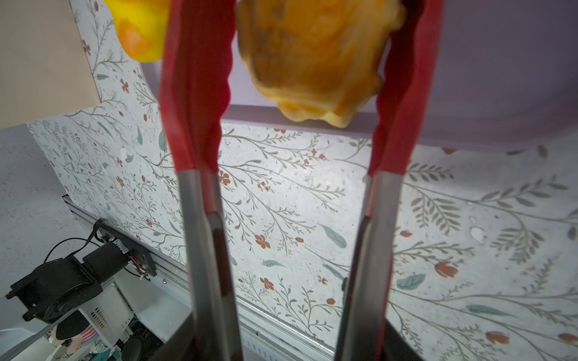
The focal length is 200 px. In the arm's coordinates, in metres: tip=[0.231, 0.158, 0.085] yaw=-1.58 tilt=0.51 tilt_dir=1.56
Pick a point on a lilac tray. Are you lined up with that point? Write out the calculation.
Lilac tray: pixel (500, 78)
Spot straight below the gripper: (332, 204)
Gap right in the picture ≈ 0.065 m
Gap up in the picture ≈ 0.084 m
Picture right, in the arm's axes = (cos(yaw), sin(yaw)) = (cos(-1.58), sin(-1.58)) = (-0.009, -1.000)
Picture up, in the arm's axes = (-sin(yaw), cos(yaw)) = (1.000, -0.009)
Move = gap right × picture right + gap up × picture up = 0.065 × (-0.009, -1.000) + 0.084 × (1.000, -0.009) = (0.083, -0.066) m
New position = tip + move = (0.231, 0.158) + (0.083, -0.066) = (0.314, 0.092) m
Length of the move = √(0.083² + (-0.066)²) = 0.106 m
Lined up (within 0.02 m)? 0.106 ≥ 0.02, so no
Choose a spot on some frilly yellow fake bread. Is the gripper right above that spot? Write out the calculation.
Frilly yellow fake bread: pixel (313, 56)
Spot straight below the gripper: (332, 204)
Gap right in the picture ≈ -0.002 m
Gap up in the picture ≈ 0.091 m
Picture right, in the arm's axes = (cos(yaw), sin(yaw)) = (cos(-1.58), sin(-1.58)) = (-0.009, -1.000)
Picture up, in the arm's axes = (-sin(yaw), cos(yaw)) = (1.000, -0.009)
Move = gap right × picture right + gap up × picture up = -0.002 × (-0.009, -1.000) + 0.091 × (1.000, -0.009) = (0.091, 0.001) m
New position = tip + move = (0.231, 0.158) + (0.091, 0.001) = (0.322, 0.159) m
Length of the move = √(0.091² + 0.001²) = 0.091 m
Lined up (within 0.02 m)? 0.091 ≥ 0.02, so no
